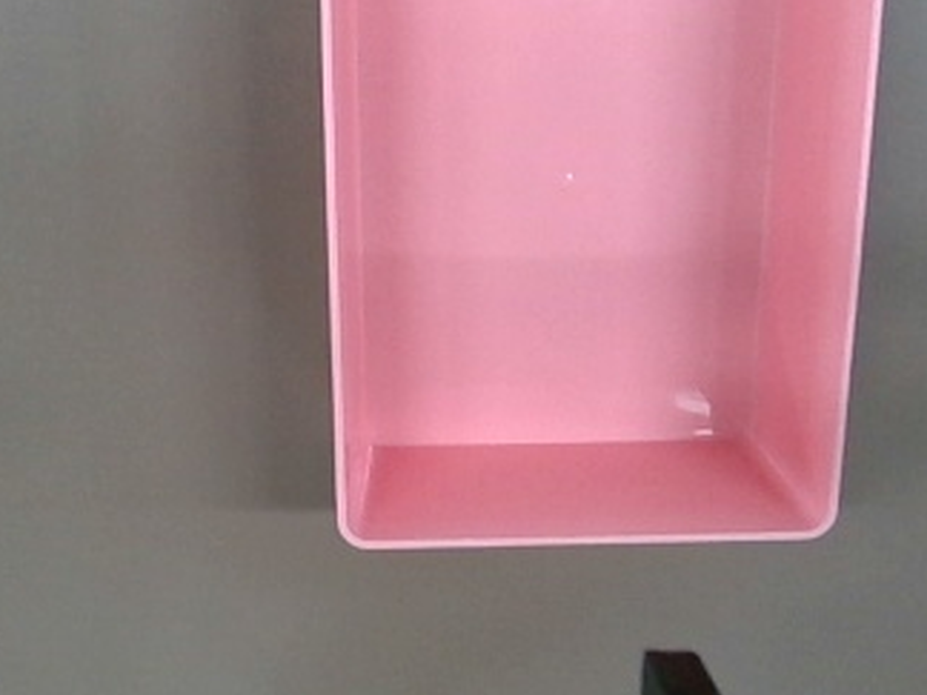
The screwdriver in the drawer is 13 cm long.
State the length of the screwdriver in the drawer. 13 cm
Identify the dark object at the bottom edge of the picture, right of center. Probably the tip of a gripper finger
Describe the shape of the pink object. It is a rectangular, open-topped box with rounded corners.
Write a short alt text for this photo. An empty pink plastic bin sits on a plain gray surface, seen from above.
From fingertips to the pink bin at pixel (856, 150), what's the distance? roughly 40.6 cm
